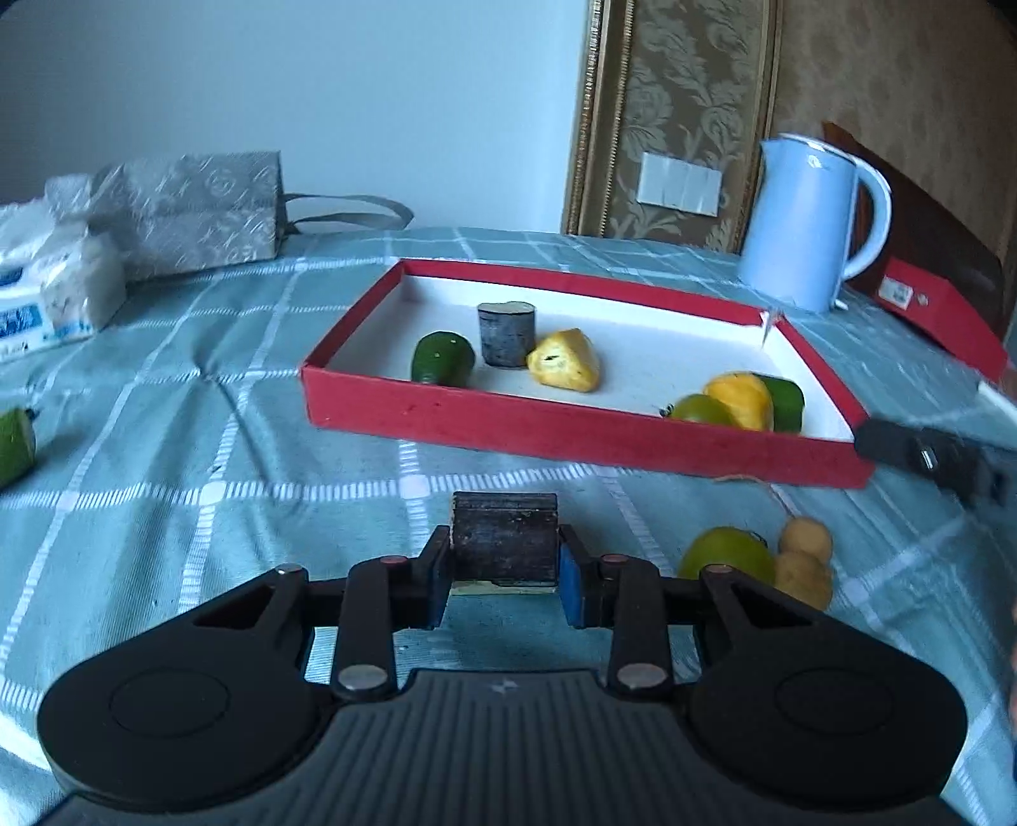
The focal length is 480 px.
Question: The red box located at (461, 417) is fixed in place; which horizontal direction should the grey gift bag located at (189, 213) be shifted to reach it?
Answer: Right

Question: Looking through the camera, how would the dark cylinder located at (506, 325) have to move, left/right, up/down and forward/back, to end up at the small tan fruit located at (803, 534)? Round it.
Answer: 0.12 metres to the right / 0.10 metres down / 0.11 metres back

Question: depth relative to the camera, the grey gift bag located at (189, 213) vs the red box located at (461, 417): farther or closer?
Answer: Farther

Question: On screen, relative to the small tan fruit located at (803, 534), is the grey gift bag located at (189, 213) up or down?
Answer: Up

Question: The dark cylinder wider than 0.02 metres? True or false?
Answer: True

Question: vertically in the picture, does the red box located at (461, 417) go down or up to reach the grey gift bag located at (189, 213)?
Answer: Up

